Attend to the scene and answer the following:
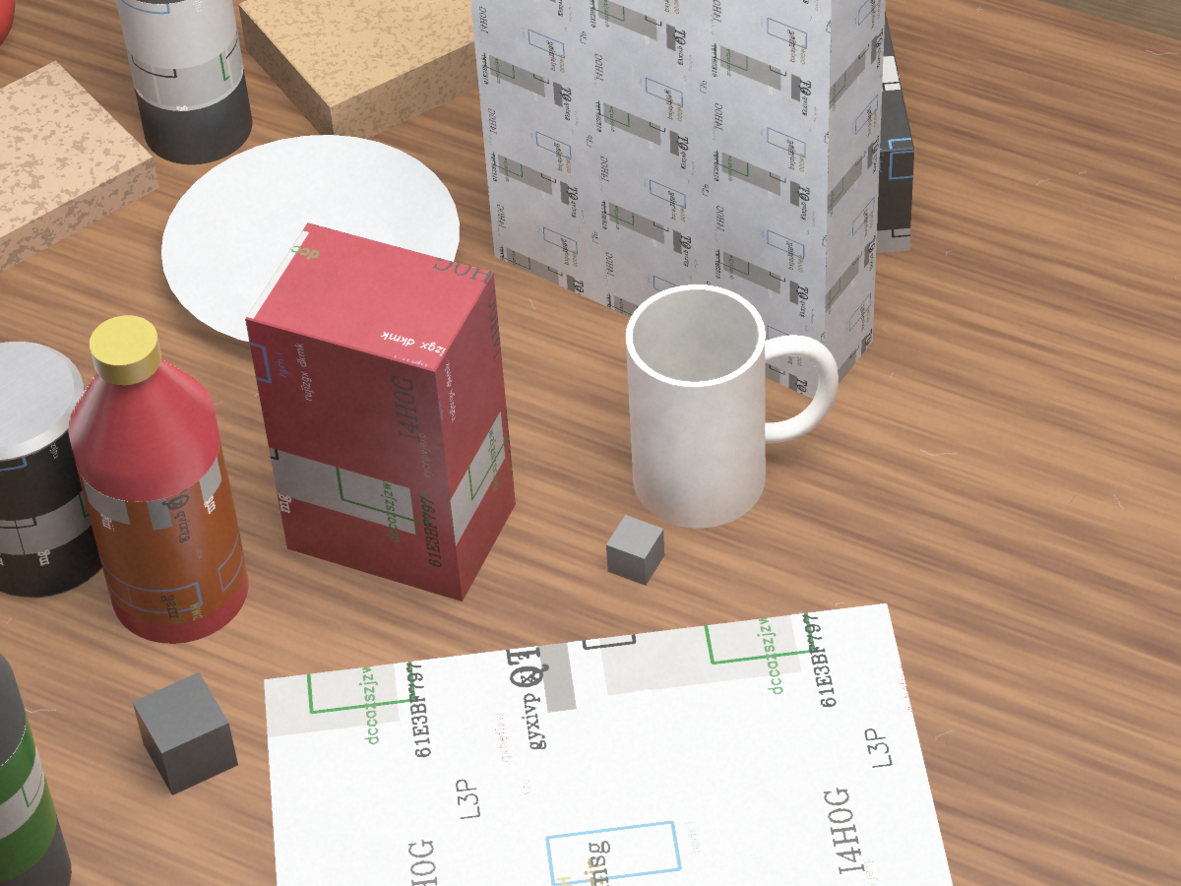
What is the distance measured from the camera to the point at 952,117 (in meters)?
1.702

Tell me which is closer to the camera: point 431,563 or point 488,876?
point 488,876

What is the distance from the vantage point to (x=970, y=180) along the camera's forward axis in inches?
65.71

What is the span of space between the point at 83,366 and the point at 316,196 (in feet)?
0.532

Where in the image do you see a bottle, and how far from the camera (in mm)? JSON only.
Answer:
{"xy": [156, 489], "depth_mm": 1403}

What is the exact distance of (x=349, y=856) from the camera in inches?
55.21

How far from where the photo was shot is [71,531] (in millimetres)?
1478

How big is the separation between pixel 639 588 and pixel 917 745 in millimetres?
159

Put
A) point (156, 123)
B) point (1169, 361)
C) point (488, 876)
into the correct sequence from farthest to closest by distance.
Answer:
point (156, 123)
point (1169, 361)
point (488, 876)

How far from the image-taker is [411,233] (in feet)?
5.408

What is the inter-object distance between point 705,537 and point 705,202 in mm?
162

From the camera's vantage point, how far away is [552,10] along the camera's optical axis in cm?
148.2

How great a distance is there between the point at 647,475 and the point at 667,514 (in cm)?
2.4

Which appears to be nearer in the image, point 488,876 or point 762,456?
point 488,876

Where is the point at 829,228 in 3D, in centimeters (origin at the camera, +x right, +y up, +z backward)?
(11.3, 10.1, -147.7)

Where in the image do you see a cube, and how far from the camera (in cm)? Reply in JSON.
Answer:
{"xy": [635, 549], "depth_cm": 148.6}

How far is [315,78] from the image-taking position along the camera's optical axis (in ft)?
5.551

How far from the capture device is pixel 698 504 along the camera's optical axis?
150.6 centimetres

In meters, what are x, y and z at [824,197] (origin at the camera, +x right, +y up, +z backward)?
(0.109, 0.115, -1.460)
